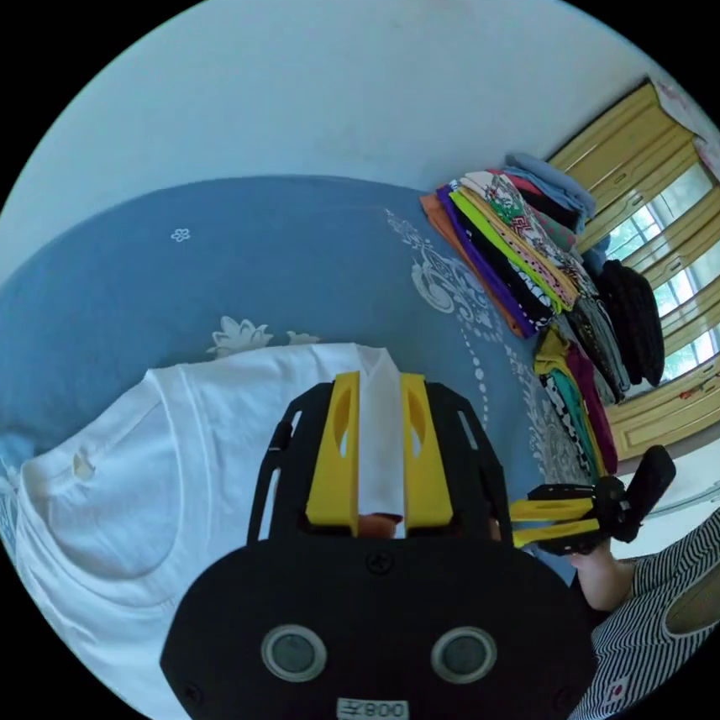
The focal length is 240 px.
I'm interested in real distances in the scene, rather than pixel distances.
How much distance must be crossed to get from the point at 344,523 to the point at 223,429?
0.195 meters

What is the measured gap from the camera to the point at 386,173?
66.8cm

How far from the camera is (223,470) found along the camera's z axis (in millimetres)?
188

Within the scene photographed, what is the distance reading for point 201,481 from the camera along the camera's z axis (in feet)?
0.570

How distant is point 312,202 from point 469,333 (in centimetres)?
43.9

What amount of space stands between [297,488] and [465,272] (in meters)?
0.689

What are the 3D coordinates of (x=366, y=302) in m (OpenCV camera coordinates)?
(0.010, -0.092, 0.376)

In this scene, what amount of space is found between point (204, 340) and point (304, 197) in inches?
15.53

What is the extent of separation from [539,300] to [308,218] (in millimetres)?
576

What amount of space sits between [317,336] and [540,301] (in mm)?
562

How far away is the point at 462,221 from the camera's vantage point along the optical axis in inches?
21.82

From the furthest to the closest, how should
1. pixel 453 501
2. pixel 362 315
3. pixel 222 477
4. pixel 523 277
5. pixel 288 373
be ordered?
1. pixel 523 277
2. pixel 362 315
3. pixel 288 373
4. pixel 222 477
5. pixel 453 501

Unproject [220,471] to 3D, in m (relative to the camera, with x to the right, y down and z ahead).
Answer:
(-0.134, 0.101, 0.187)

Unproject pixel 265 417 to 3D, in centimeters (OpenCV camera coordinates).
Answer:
(-9.8, 5.6, 22.8)

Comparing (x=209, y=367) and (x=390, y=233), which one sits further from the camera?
(x=390, y=233)

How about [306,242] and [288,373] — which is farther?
[306,242]

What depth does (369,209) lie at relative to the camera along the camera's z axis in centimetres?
53.6

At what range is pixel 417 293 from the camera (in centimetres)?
44.9

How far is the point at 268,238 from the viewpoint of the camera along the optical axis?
13.83 inches

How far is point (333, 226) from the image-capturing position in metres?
0.437

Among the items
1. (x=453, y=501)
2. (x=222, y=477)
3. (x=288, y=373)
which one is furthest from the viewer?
(x=288, y=373)

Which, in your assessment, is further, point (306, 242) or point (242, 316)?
point (306, 242)

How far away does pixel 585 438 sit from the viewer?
47.3 centimetres
